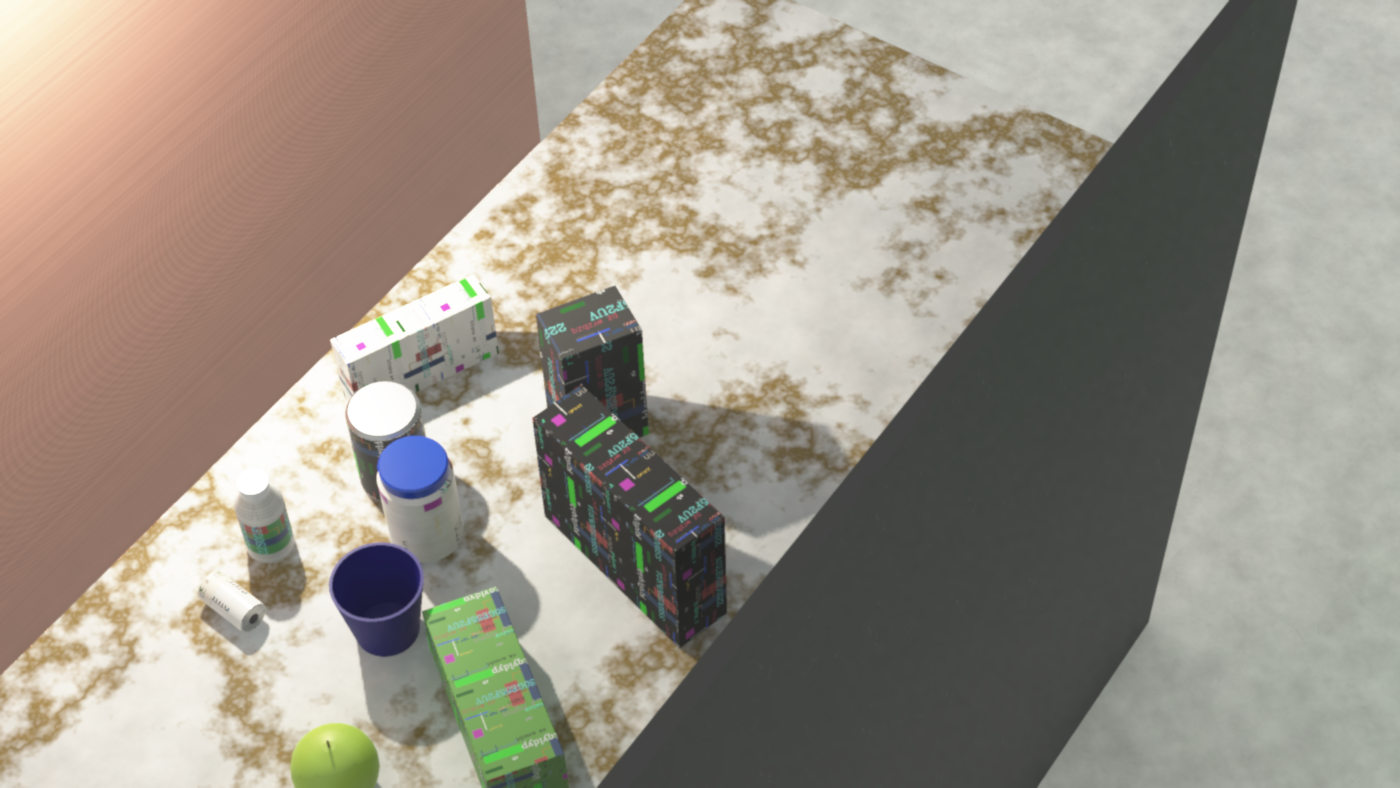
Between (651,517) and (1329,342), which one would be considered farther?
(1329,342)

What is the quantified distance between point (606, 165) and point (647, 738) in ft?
3.431

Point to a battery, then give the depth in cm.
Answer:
(231, 601), 222.3 cm

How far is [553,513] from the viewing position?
229.0 cm

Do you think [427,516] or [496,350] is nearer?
[427,516]

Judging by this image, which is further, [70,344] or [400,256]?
[400,256]

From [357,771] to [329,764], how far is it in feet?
0.085

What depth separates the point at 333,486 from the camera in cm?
234.6

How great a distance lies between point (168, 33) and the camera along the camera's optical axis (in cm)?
252.3

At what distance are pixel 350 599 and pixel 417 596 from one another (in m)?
0.091

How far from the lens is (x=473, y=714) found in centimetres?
209.8

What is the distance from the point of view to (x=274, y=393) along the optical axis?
3.036 metres

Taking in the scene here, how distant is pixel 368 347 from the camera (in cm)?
233.9

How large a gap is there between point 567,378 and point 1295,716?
54.39 inches

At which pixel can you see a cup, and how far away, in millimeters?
(379, 596), 2244 millimeters

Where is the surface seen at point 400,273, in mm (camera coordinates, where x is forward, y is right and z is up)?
(3171, -412, 166)

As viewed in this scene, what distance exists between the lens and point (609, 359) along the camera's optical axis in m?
2.257

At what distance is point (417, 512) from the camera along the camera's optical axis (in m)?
2.211

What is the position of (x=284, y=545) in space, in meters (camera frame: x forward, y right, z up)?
(2.279, -0.410, -0.150)
